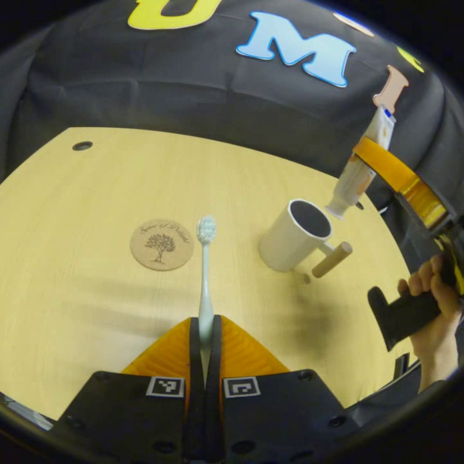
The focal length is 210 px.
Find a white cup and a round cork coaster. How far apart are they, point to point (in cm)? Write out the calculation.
White cup: at (298, 234), depth ≈ 27.5 cm
Round cork coaster: at (161, 239), depth ≈ 32.4 cm
Difference in the image plane ≈ 20.5 cm
Depth difference = 32.4 − 27.5 = 4.9 cm
Distance = √(difference in the image plane² + depth difference²) = √(20.5² + 4.9²) = 21.1 cm
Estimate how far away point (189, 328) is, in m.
0.119
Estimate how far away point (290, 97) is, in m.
0.565
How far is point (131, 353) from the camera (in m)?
0.200
